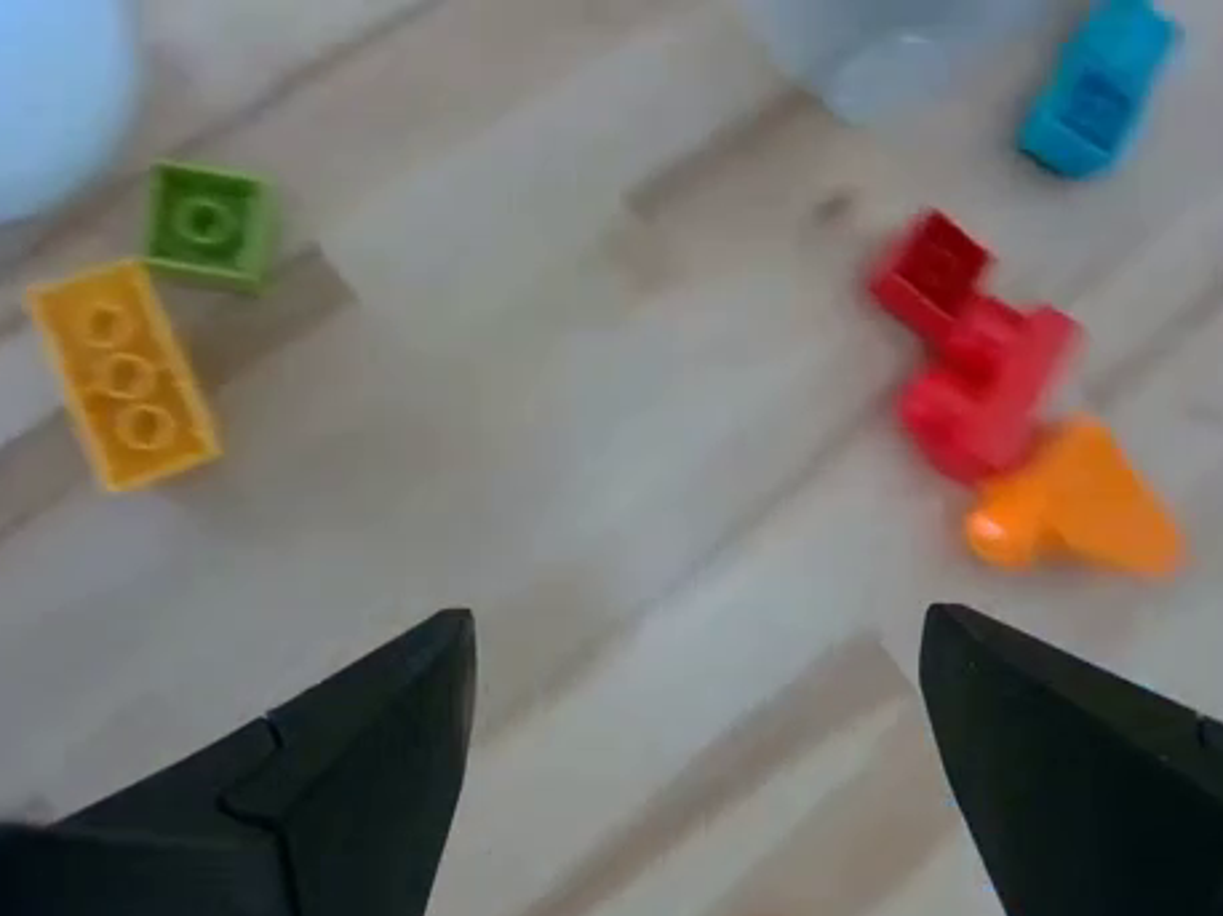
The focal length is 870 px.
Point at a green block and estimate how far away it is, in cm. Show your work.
Location: (204, 225)
Edges: (200, 282), (222, 169)
Span in the image = sqrt((222 - 200)^2 + (282 - 169)^2) = 115 px
Physical span ≈ 3.5 cm
Distance = focal length * physical span / span in the image = 870 * 3.5 / 115 = 26.5 cm
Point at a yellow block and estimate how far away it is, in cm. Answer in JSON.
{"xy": [124, 375], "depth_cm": 25.6}
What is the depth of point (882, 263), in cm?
32.5
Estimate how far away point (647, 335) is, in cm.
30.7
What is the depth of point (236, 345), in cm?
28.0
